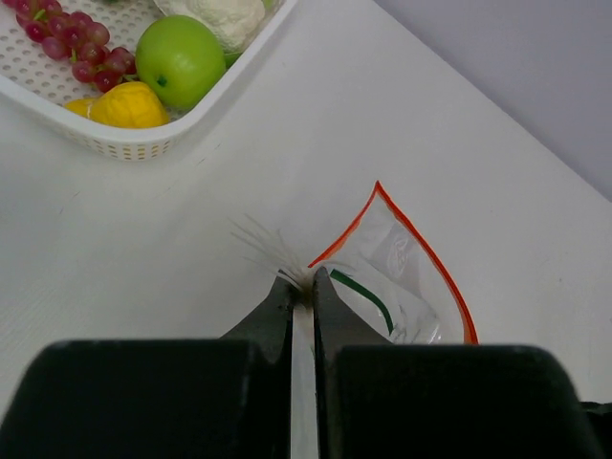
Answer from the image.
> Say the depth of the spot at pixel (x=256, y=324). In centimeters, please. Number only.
9.1
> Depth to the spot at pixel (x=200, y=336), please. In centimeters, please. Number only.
33.6
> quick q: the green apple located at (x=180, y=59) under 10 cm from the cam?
No
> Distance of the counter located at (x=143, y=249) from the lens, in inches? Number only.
13.4
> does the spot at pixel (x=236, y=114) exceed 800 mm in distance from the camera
No
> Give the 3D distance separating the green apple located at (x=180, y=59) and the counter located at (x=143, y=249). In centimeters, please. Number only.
17.4
